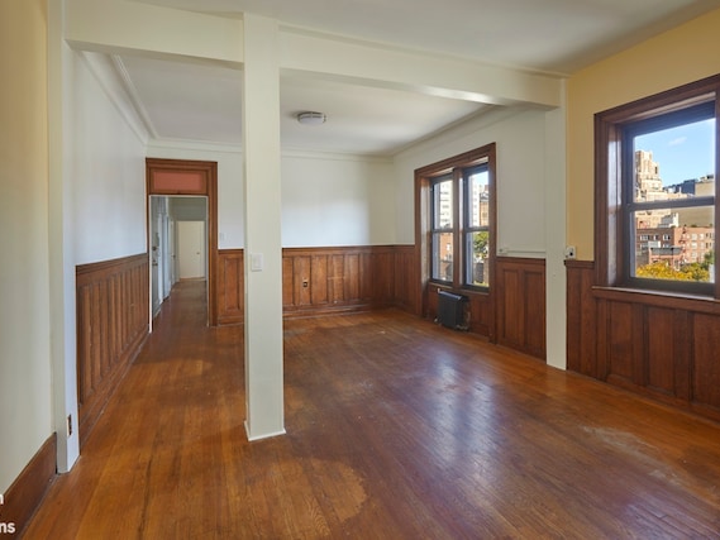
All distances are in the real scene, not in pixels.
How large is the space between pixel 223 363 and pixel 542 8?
3972 millimetres

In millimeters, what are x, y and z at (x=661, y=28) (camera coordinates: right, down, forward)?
(2116, -1697, 2790)

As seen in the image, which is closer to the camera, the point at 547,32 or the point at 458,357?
the point at 547,32

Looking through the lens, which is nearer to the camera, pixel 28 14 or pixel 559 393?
pixel 28 14

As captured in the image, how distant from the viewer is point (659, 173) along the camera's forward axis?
3.07 metres

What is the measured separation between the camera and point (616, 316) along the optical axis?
10.7 feet

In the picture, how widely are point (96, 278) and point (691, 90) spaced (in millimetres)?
4393

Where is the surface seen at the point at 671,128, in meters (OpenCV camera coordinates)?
(2.35, -1.07, 2.99)

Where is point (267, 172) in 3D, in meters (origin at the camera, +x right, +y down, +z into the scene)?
(-0.59, -0.62, 2.55)

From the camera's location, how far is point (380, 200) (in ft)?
23.0

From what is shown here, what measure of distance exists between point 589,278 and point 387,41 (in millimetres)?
2572

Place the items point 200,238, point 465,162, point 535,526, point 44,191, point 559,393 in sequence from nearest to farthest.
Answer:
point 535,526, point 44,191, point 559,393, point 465,162, point 200,238

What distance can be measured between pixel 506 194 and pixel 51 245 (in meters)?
4.09

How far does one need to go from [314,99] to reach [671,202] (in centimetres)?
324

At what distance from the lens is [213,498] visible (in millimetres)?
1930

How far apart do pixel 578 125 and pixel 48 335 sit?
13.7ft

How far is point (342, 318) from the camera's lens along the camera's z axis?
6.39m

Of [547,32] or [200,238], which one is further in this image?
[200,238]

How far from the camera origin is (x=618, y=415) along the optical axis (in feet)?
9.11

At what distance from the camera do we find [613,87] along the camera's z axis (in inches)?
127

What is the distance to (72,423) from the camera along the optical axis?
2.26 metres

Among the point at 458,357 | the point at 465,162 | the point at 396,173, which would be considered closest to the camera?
the point at 458,357

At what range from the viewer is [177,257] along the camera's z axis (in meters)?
12.3
